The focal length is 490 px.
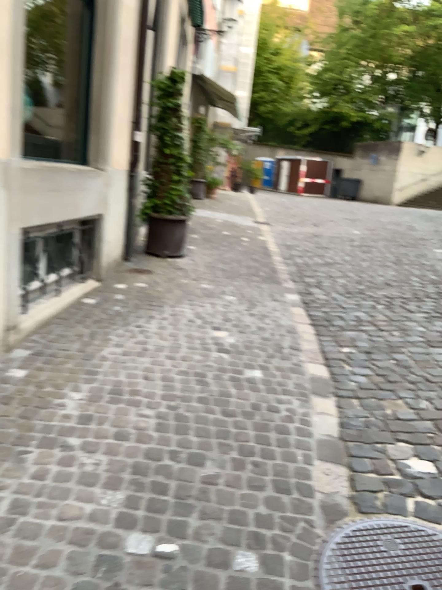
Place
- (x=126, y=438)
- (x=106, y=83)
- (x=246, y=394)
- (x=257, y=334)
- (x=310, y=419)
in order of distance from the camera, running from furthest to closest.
(x=106, y=83) > (x=257, y=334) > (x=246, y=394) > (x=310, y=419) > (x=126, y=438)

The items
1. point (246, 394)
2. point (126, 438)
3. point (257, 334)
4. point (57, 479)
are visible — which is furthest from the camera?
point (257, 334)

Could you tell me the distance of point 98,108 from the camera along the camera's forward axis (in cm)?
432

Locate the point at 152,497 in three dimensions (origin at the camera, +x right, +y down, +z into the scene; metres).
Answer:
(-0.29, 0.84, 2.03)

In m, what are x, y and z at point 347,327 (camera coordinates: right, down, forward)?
(1.09, 0.29, 4.27)

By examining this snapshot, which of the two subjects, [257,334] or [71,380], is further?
[257,334]

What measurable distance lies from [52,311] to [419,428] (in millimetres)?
2697

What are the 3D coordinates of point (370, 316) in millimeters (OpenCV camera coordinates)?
(1380, 208, 4590)

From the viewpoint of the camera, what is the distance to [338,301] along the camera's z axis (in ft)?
16.3

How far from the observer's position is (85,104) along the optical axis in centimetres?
445

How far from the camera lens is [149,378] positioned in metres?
3.01

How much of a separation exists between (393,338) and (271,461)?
2.07m

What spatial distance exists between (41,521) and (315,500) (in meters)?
1.12

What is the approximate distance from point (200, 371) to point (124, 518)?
135 cm

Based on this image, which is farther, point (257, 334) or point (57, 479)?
point (257, 334)

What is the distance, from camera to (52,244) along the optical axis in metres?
3.94

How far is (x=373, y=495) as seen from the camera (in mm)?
2219

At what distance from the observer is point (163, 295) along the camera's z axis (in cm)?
462

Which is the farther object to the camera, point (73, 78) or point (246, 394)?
point (73, 78)

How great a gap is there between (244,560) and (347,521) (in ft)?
1.70

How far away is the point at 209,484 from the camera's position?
2160 millimetres

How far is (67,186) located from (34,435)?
198 cm

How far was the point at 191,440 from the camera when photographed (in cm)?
245
